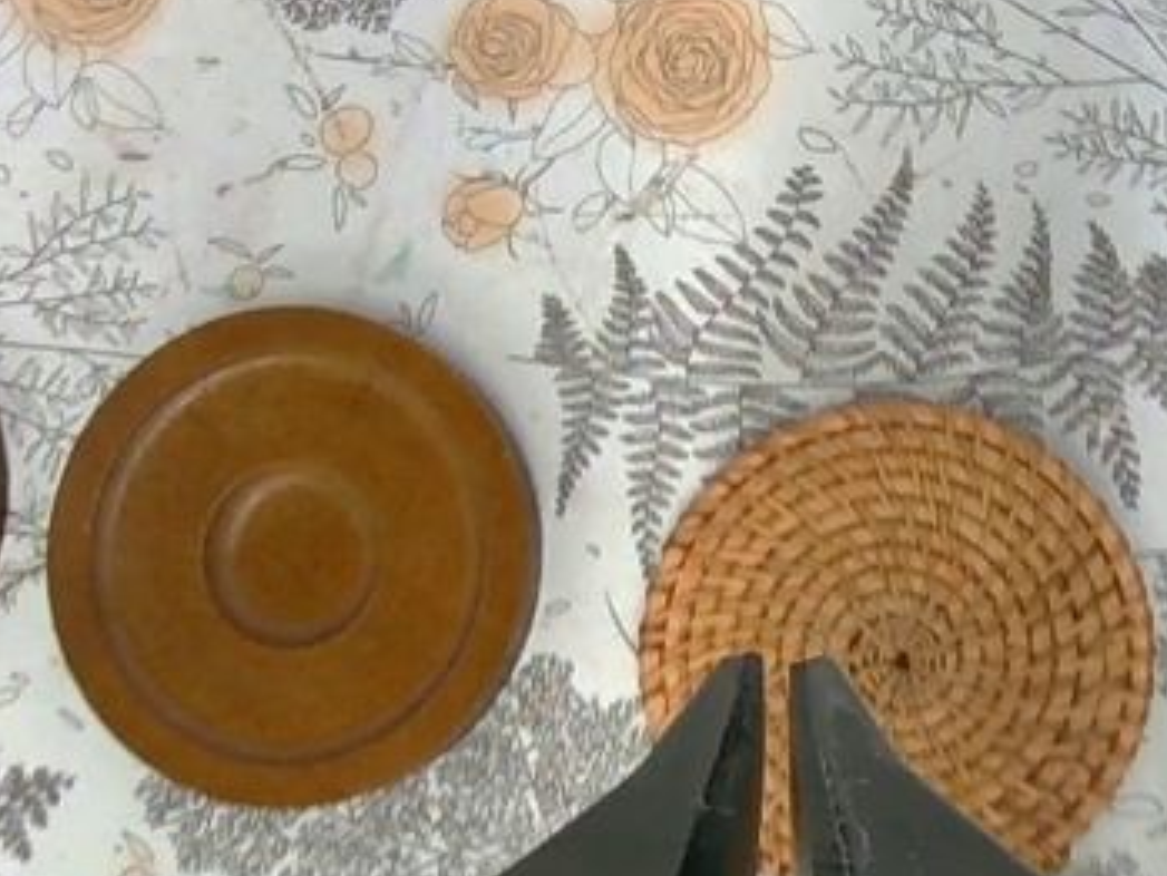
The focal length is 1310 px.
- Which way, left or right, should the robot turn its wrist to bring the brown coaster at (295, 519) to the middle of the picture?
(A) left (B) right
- A
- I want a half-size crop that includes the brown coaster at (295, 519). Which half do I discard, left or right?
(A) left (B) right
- B
